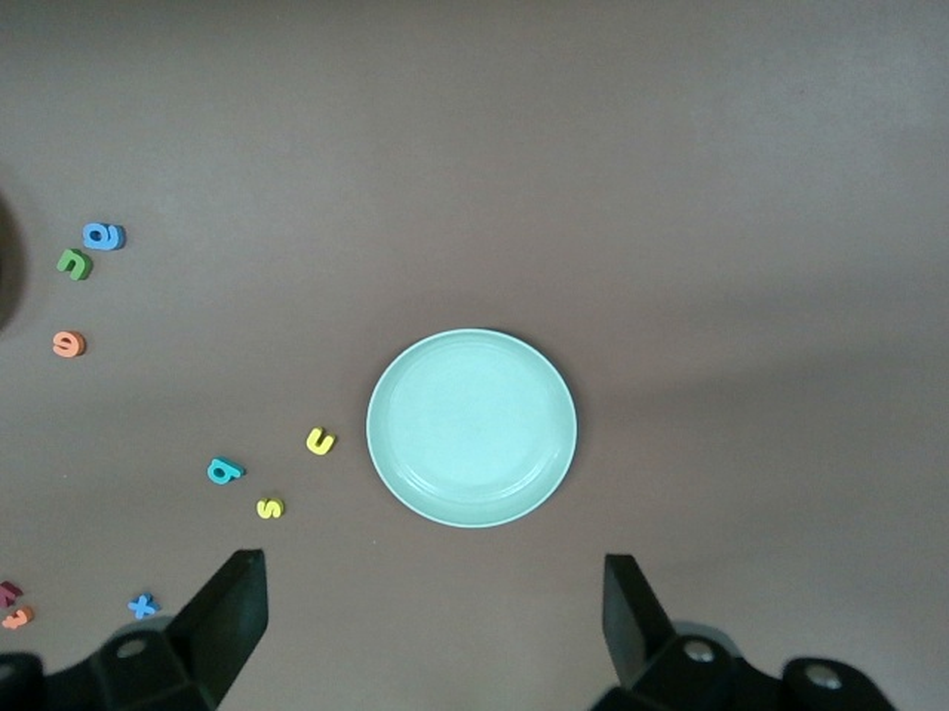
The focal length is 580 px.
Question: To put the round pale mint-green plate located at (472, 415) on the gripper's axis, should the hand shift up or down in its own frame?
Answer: down

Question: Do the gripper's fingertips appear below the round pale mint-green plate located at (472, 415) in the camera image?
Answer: yes

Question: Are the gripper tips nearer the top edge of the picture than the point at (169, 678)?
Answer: yes

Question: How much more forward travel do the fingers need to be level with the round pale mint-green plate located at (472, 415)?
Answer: 0.394 m

